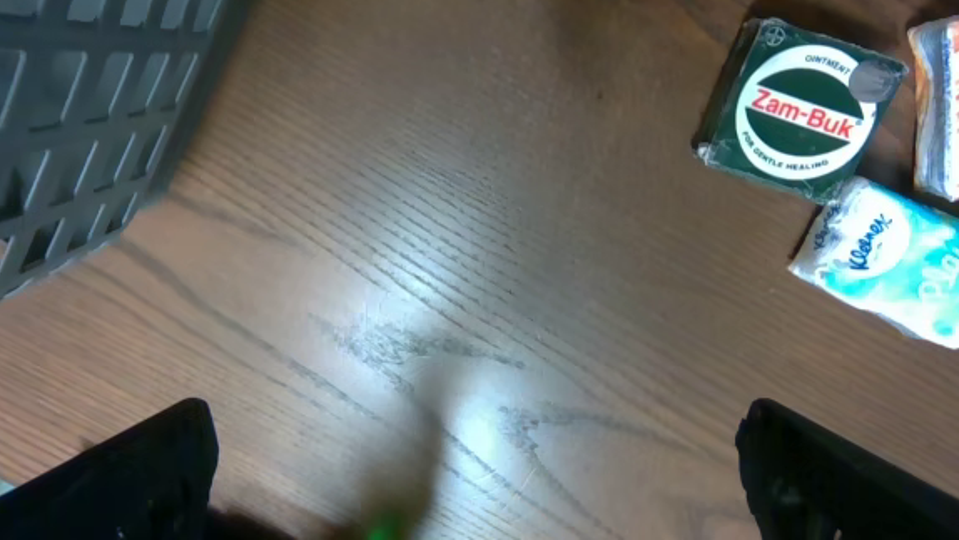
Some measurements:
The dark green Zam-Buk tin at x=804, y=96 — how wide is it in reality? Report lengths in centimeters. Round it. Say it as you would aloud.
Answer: six centimetres
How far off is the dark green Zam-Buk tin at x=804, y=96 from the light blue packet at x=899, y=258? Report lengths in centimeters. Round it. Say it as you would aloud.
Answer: eight centimetres
